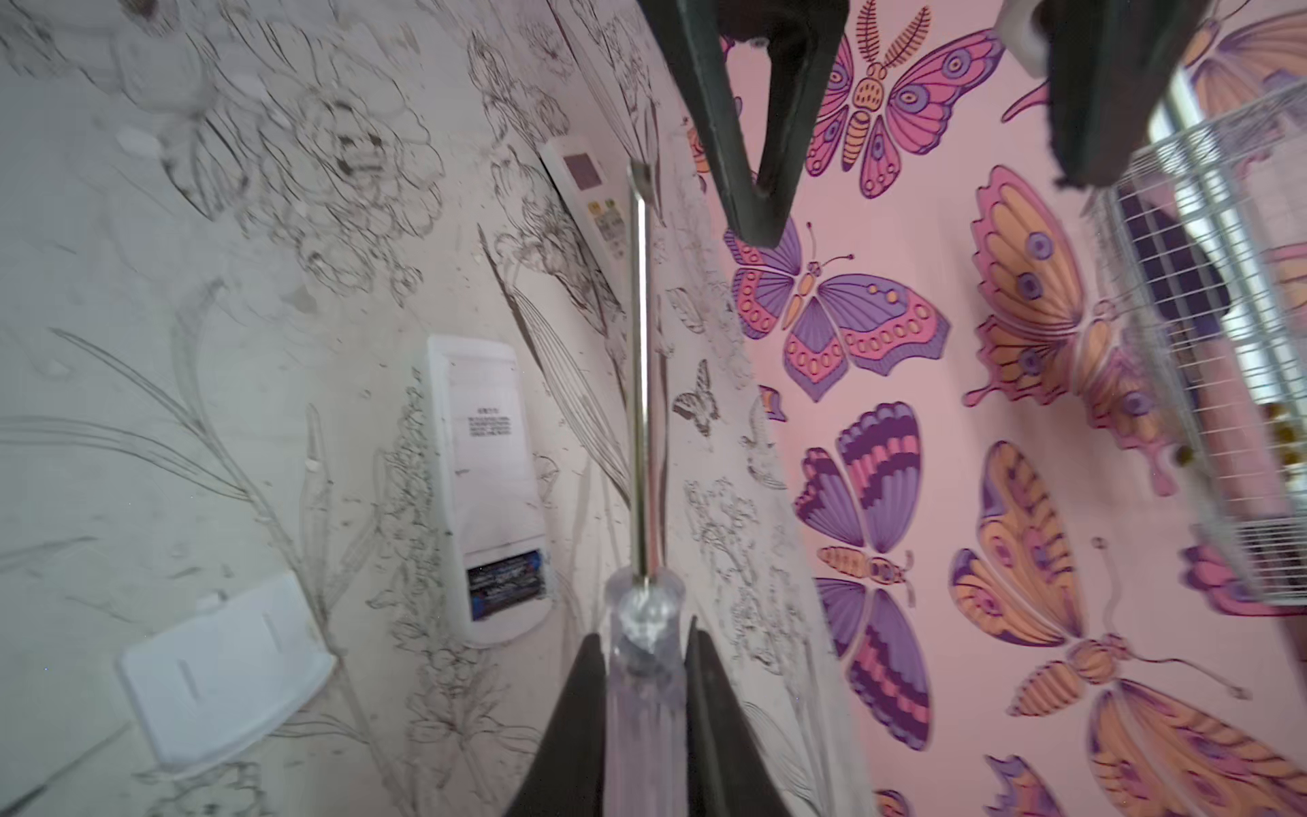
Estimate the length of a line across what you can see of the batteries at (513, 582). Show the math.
Actual span ≈ 4.0 cm
Opposite edges: (469, 596), (542, 574)
Span in pixels = √((542 - 469)² + (596 - 574)²) = 76 px
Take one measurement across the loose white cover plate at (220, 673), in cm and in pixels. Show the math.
Actual span ≈ 4.5 cm
Opposite edges: (199, 612), (261, 738)
Span in pixels = √((261 - 199)² + (738 - 612)²) = 140 px
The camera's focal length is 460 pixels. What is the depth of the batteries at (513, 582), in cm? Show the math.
Depth = focal length · actual span / span in pixels = 460 · 4.0 / 76 = 24.2 cm
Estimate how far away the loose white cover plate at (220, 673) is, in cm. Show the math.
Depth = focal length · actual span / span in pixels = 460 · 4.5 / 140 = 14.8 cm
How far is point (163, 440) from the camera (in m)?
0.160
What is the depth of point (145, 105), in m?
0.180
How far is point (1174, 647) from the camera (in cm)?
42.0
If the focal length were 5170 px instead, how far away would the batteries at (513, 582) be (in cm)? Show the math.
Depth = focal length · actual span / span in pixels = 5170 · 4.0 / 76 = 272.1 cm
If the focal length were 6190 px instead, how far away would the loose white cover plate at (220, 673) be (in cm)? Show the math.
Depth = focal length · actual span / span in pixels = 6190 · 4.5 / 140 = 199.0 cm
